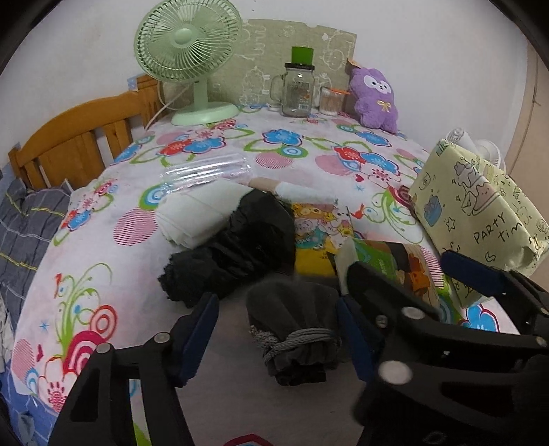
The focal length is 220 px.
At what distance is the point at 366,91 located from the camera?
468 mm

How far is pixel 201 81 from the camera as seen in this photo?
0.408 metres

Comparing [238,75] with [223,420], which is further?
[238,75]

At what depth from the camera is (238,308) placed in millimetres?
138

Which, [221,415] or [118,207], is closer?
[221,415]

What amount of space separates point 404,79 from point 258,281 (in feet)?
2.577

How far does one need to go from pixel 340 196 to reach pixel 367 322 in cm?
19.0

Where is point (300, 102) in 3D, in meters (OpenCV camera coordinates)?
(0.060, -0.289, 0.453)

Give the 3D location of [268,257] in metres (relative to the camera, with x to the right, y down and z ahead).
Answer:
(-0.004, 0.023, 0.146)

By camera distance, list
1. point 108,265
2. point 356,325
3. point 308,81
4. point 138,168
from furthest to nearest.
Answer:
point 308,81, point 138,168, point 108,265, point 356,325

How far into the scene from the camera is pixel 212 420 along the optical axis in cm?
8.0

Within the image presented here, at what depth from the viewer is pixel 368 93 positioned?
46.7 centimetres

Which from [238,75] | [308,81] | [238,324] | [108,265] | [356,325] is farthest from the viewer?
[238,75]

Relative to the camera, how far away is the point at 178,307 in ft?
0.440

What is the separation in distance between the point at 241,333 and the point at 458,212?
0.703 feet

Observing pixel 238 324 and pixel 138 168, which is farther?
pixel 138 168

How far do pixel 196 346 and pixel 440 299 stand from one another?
0.644 ft

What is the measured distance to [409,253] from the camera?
0.128 m

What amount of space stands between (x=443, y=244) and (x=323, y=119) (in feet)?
1.421

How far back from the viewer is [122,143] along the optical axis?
1.807 ft

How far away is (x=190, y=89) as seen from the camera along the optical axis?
518mm

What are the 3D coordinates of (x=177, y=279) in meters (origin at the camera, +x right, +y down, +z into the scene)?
(-0.062, 0.035, 0.126)

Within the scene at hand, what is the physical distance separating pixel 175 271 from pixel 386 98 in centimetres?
62.3
